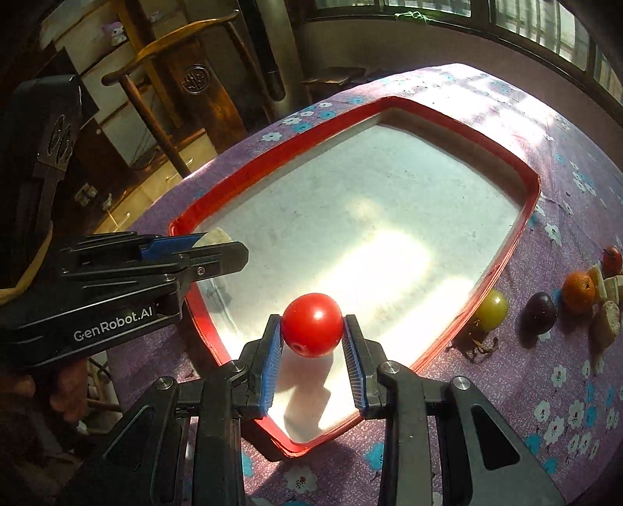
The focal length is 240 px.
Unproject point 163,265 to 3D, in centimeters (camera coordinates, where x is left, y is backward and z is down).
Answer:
(6.2, -8.8, 0.2)

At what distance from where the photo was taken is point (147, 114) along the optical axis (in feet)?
1.474

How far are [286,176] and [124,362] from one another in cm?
23.7

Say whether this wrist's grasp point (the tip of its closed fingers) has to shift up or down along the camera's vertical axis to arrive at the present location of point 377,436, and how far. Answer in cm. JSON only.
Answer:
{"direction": "down", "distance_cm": 6.5}

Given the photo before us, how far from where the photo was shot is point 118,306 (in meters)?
0.059

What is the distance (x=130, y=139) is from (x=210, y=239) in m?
1.969

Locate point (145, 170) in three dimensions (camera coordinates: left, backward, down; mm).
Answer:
(1099, -1244, -599)

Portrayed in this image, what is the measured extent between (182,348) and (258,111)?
2048mm

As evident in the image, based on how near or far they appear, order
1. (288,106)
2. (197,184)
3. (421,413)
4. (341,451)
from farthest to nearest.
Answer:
(288,106) > (197,184) > (341,451) > (421,413)

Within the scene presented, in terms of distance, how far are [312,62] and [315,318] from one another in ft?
6.472

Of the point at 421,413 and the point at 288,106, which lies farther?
the point at 288,106

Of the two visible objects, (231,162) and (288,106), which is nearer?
(231,162)

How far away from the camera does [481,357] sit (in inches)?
4.47

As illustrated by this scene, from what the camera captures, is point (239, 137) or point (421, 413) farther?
point (239, 137)

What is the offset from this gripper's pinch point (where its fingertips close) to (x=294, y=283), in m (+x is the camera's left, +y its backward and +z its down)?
(0.011, -0.035, -0.020)

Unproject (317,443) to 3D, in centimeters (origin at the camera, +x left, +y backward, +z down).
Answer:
(-0.4, -8.7, 8.6)

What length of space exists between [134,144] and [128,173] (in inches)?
10.27

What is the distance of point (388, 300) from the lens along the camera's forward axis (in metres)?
0.146

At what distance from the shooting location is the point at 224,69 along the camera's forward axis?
1264 millimetres

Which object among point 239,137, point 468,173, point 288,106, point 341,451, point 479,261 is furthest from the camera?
point 288,106

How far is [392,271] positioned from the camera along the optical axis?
15.5 centimetres

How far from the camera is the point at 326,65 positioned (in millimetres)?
1320

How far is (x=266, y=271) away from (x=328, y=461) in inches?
5.39

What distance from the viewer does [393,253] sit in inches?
6.36

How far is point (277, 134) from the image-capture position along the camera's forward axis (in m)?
0.260

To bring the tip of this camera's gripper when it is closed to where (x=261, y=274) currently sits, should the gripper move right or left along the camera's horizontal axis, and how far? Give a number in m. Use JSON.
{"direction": "left", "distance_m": 0.037}

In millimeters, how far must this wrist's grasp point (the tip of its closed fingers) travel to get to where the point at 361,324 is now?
34
